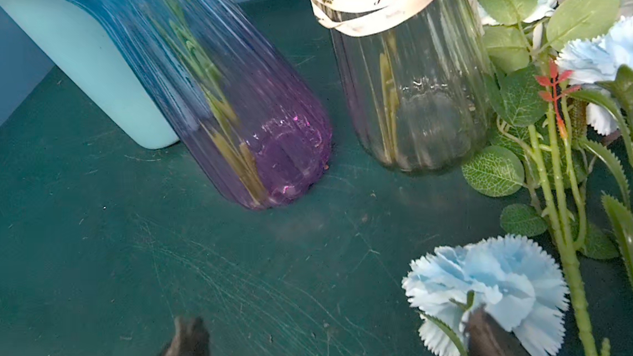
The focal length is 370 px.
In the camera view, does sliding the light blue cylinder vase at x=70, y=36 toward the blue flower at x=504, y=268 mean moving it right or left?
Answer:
right
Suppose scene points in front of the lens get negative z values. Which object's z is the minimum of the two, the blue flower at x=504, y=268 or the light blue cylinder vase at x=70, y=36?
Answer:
the light blue cylinder vase
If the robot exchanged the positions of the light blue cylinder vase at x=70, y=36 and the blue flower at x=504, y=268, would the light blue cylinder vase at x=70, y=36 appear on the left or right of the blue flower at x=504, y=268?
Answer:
right
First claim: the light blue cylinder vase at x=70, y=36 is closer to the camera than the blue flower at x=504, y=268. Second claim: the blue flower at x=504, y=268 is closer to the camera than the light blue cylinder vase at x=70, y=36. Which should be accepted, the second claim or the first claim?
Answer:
the second claim
